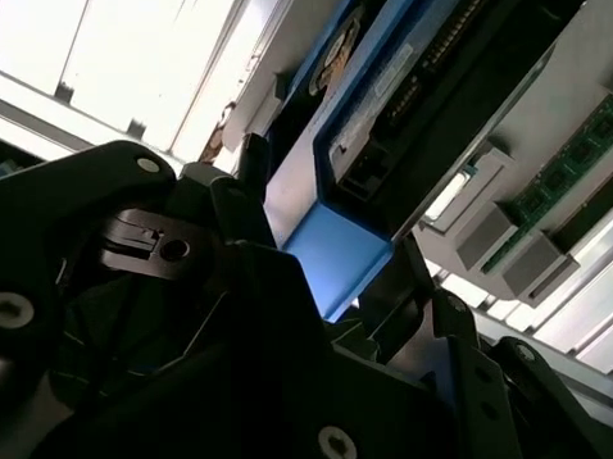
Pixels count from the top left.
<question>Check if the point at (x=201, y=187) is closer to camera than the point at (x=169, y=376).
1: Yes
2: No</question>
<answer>2: No</answer>
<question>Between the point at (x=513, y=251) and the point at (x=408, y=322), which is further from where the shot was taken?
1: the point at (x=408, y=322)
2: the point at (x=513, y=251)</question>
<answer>2: the point at (x=513, y=251)</answer>
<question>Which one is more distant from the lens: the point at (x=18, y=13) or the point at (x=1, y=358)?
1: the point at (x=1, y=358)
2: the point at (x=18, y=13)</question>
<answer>2: the point at (x=18, y=13)</answer>
